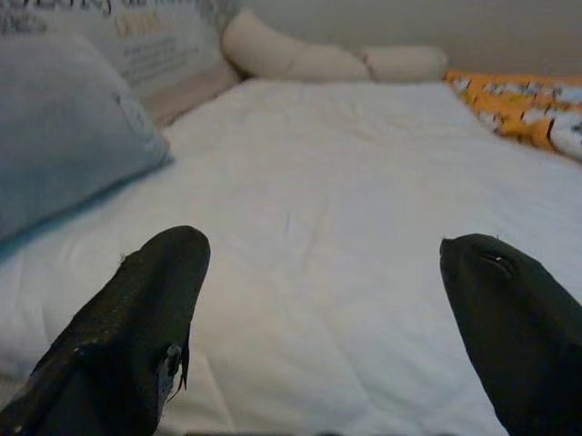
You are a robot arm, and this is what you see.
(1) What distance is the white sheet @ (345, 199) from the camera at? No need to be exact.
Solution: Depth: 0.54 m.
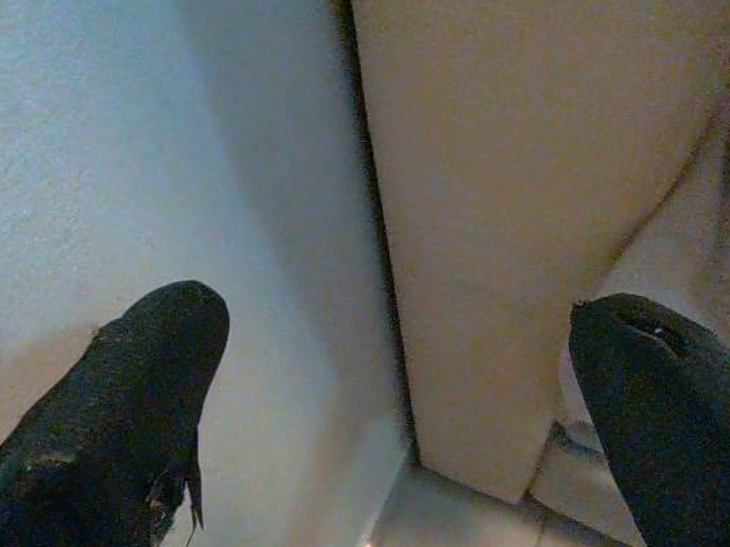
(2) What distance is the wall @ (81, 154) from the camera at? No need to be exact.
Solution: Depth: 0.15 m.
